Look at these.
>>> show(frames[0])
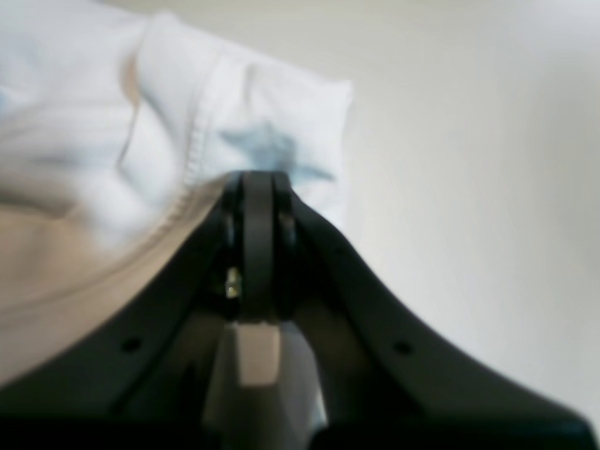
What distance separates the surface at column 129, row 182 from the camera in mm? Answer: It's about 117 millimeters away.
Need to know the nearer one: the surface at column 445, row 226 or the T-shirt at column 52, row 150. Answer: The T-shirt at column 52, row 150, by the look of it.
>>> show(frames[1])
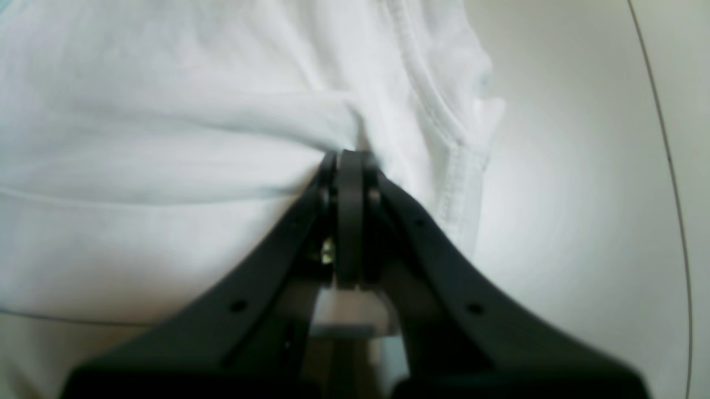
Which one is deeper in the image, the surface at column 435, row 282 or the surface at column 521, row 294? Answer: I think the surface at column 521, row 294.
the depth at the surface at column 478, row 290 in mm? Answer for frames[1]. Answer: It's 62 millimeters away.
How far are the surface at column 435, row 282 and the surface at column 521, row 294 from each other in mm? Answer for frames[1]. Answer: It's about 84 millimeters.
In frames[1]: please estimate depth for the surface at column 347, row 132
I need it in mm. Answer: The camera is 119 millimeters from the surface at column 347, row 132.
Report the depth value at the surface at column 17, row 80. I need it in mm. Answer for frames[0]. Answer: The surface at column 17, row 80 sits about 118 millimeters away.
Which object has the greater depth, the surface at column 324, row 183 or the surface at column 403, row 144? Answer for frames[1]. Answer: The farther one is the surface at column 403, row 144.
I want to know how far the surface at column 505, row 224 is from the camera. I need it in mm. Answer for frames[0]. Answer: Depth: 155 millimeters.
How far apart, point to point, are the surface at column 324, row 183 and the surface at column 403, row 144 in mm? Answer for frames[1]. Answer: Best guess: 40 millimeters.
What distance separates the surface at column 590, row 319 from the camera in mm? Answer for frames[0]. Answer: 151 millimeters from the camera.
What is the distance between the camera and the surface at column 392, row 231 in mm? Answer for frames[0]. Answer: Close to 144 millimeters.
